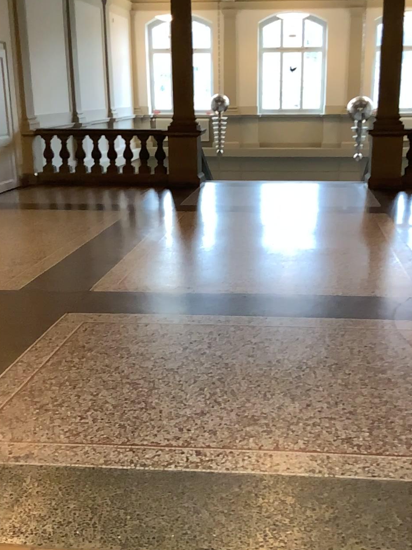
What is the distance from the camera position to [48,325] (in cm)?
459

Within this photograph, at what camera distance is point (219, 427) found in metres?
3.22

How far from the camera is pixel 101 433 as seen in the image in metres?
3.18

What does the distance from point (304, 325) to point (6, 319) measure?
1.99m

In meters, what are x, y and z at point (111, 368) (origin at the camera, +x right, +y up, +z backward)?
(-0.53, -0.52, -3.91)

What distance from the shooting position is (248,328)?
450 cm

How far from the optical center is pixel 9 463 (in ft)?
9.63

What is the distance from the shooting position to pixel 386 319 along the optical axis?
459 centimetres

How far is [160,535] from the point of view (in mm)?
2438

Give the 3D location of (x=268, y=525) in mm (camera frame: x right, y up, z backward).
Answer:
(223, -896, -2471)

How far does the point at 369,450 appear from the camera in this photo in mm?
2969

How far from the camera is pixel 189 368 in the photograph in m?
3.91

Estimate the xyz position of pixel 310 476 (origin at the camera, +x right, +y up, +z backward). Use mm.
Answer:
(424, -815, -2788)
